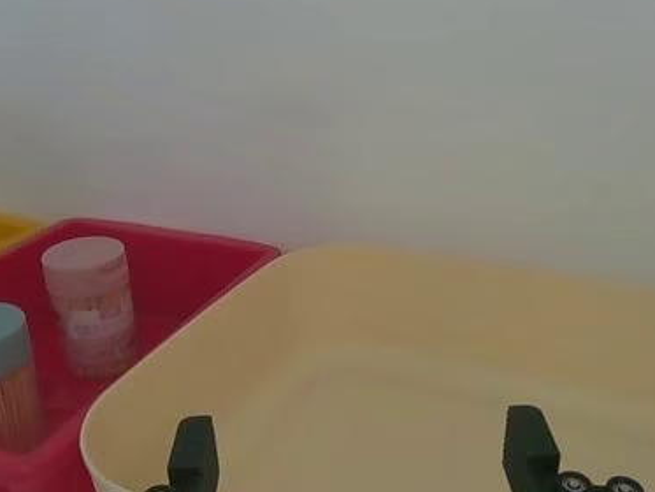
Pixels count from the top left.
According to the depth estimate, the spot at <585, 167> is 0.411 m from the camera.
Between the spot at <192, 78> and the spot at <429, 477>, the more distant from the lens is the spot at <192, 78>.
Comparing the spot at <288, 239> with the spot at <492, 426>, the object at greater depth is the spot at <288, 239>.
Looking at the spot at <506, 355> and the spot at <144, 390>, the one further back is the spot at <506, 355>.
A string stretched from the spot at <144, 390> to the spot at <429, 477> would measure 0.157 m.
